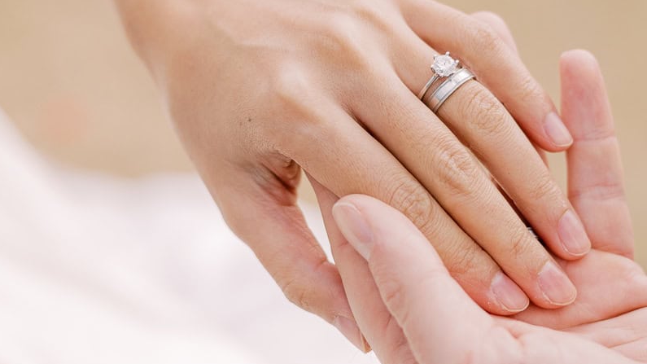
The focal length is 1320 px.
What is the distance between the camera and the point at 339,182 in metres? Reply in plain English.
The range from the camera to the point at 339,182 is 0.434 meters.
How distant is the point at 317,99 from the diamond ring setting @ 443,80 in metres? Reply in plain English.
The direct distance between the diamond ring setting @ 443,80 and the point at 317,99 works out to 0.042 meters.
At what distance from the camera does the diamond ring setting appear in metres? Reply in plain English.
The z-distance from the camera to the diamond ring setting is 0.440 meters.
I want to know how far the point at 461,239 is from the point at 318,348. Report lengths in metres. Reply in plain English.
The point at 461,239 and the point at 318,348 sit about 0.116 meters from each other.
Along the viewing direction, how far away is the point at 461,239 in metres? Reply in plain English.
The z-distance from the camera to the point at 461,239 is 0.432 meters.
